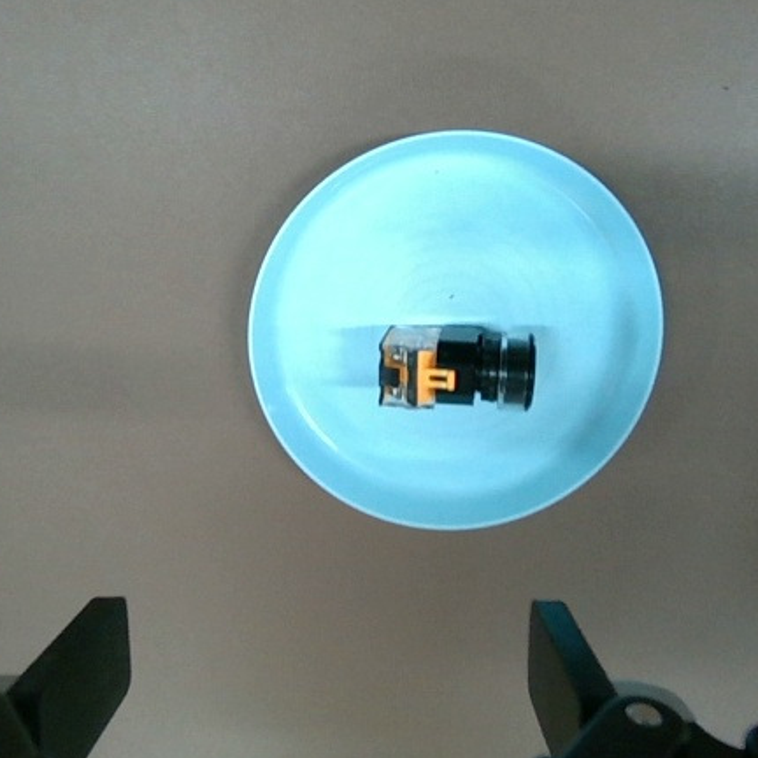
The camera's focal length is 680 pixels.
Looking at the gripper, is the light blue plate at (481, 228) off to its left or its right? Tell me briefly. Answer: In this image, the light blue plate at (481, 228) sits on the gripper's right.
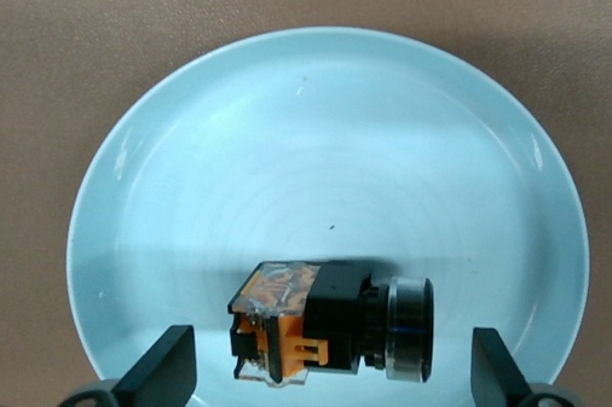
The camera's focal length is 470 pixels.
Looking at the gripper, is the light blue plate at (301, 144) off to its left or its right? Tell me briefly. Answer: In this image, the light blue plate at (301, 144) sits on the gripper's left.
